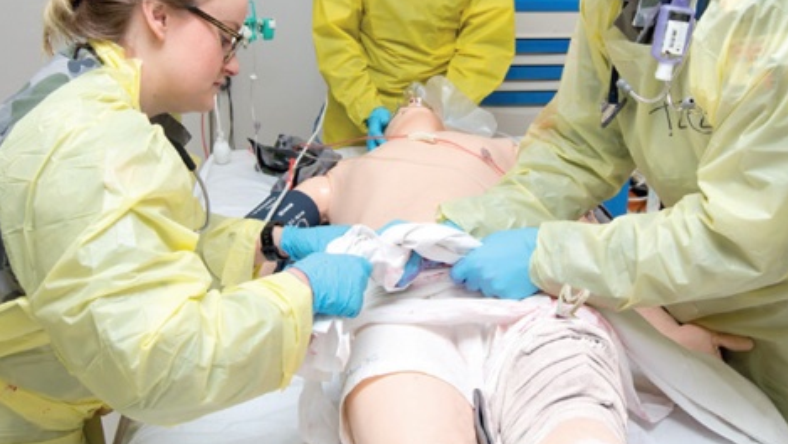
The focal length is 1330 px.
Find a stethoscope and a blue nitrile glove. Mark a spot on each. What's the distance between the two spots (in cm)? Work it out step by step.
Stethoscope: pixel (672, 21), depth ≈ 174.5 cm
Blue nitrile glove: pixel (499, 264), depth ≈ 191.0 cm
Gap across the image ≈ 39.8 cm
Depth gap = 191.0 − 174.5 = 16.5 cm
Straight-line distance = √(gap across the image² + depth gap²) = √(39.8² + 16.5²) = 43.1 cm
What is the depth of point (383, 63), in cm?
310.9
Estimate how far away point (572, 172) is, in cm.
213.3
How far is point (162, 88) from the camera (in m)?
1.784
